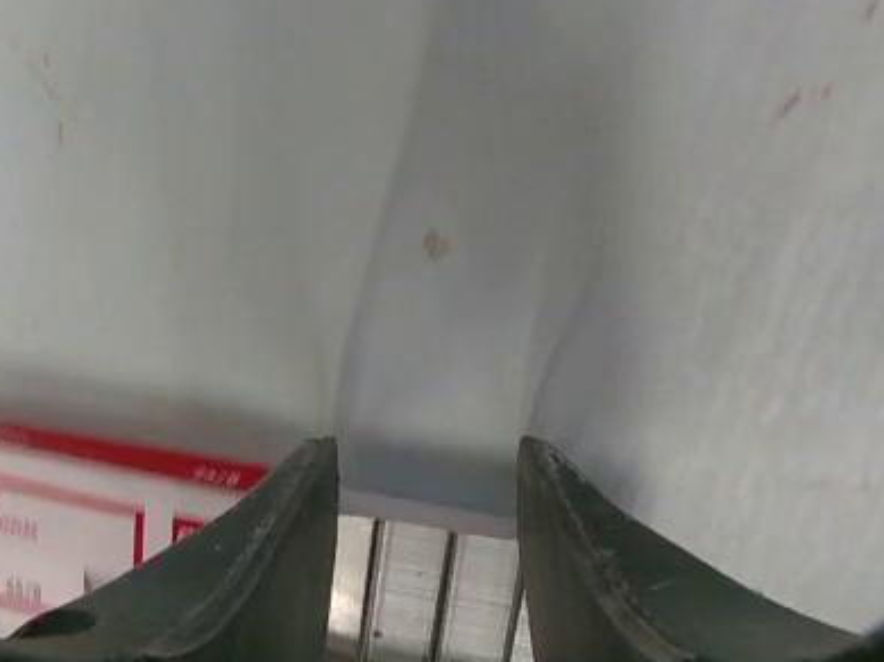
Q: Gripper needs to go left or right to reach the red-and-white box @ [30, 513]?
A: Left
